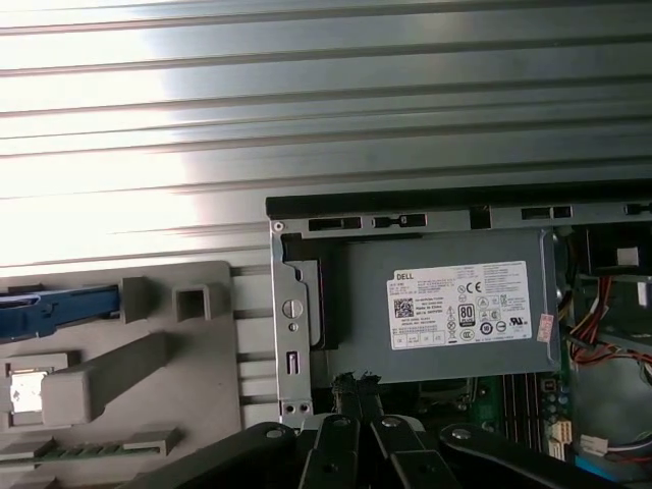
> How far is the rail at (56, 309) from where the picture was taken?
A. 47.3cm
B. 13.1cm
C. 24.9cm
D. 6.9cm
C.
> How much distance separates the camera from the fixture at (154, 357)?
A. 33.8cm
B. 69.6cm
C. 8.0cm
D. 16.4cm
A.
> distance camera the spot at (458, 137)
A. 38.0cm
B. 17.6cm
A.
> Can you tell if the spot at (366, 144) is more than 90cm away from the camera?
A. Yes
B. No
B.
